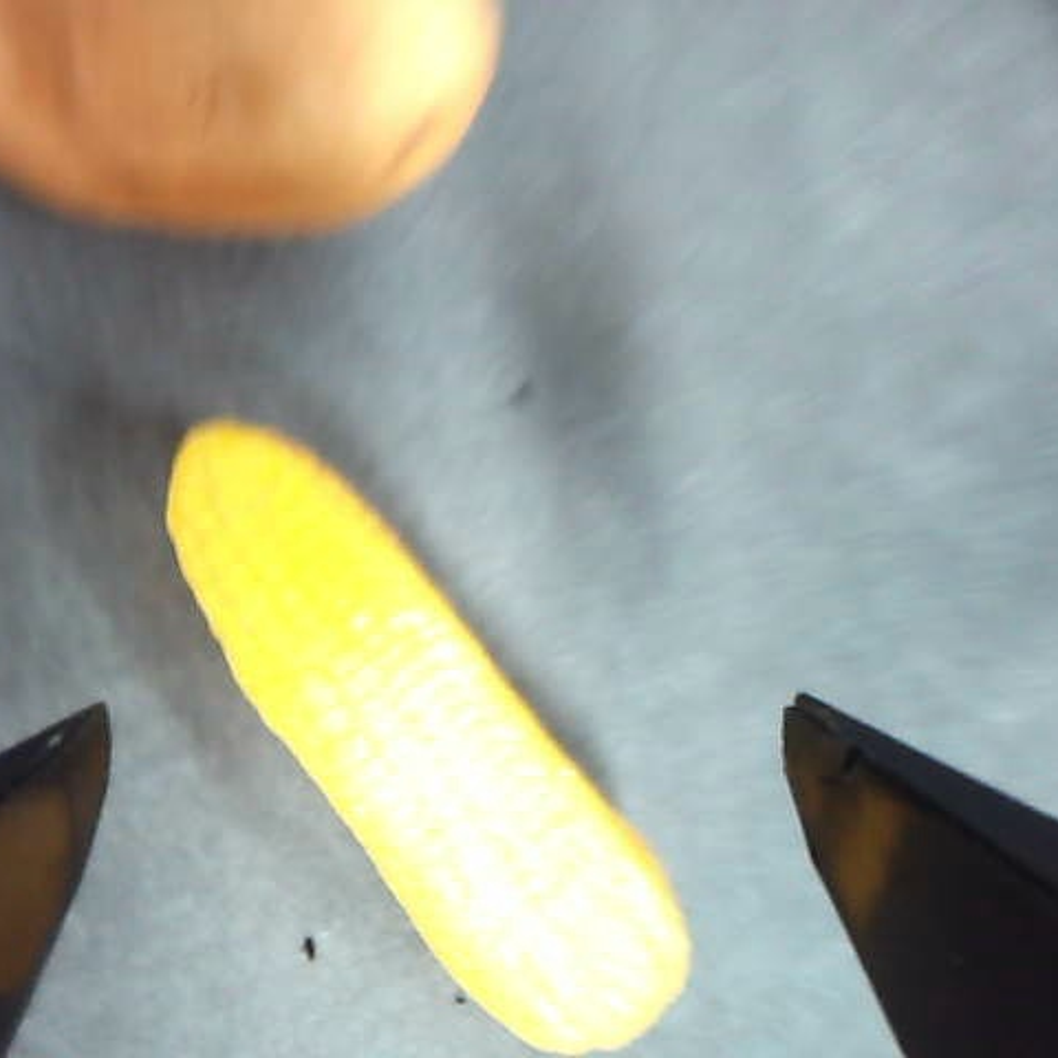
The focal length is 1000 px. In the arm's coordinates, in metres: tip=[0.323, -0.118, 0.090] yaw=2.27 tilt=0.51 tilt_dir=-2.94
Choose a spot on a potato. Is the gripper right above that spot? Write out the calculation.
Potato: at (201, 100)
Going straight down, the gripper lands at: (393, 707)
Error right in the picture ≈ -0.032 m
Error up in the picture ≈ 0.095 m
Picture right, in the arm's axes = (cos(yaw), sin(yaw)) = (cos(2.27), sin(2.27)) = (-0.644, 0.765)
Picture up, in the arm's axes = (-sin(yaw), cos(yaw)) = (-0.765, -0.644)
Move = error right × picture right + error up × picture up = -0.032 × (-0.644, 0.765) + 0.095 × (-0.765, -0.644) = (-0.052, -0.086) m
New position = tip + move = (0.323, -0.118) + (-0.052, -0.086) = (0.271, -0.204) m
Distance to move = √((-0.052)² + (-0.086)²) = 0.100 m
Lined up (within 0.02 m)? 0.100 ≥ 0.02, so no
